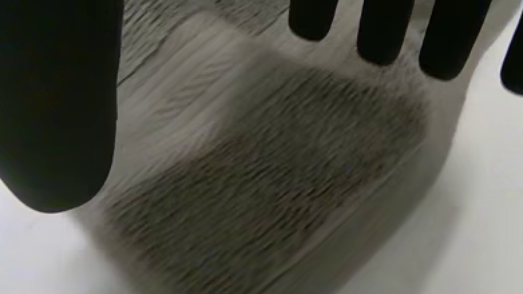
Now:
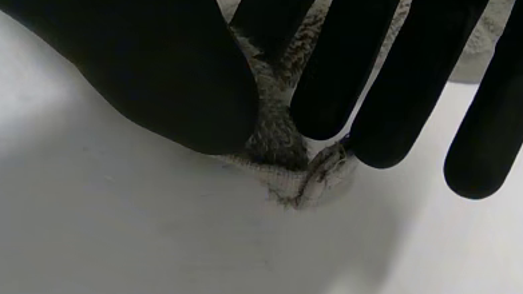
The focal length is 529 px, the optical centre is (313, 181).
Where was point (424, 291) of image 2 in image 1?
out of view
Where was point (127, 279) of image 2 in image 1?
out of view
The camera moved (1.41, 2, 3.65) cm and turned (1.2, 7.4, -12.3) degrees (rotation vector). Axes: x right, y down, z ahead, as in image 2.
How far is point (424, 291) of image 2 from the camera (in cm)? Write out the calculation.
Same point in image 1: out of view, so can't triangulate
Estimated depth: about 17.3 cm
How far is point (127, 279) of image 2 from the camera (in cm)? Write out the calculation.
Same point in image 1: out of view, so can't triangulate
Estimated depth: about 12.2 cm
